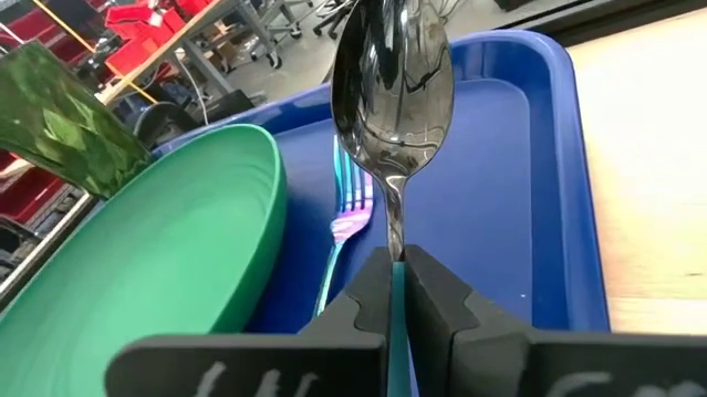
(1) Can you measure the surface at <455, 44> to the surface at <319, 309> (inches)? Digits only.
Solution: 7.1
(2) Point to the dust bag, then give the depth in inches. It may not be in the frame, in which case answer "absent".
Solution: absent
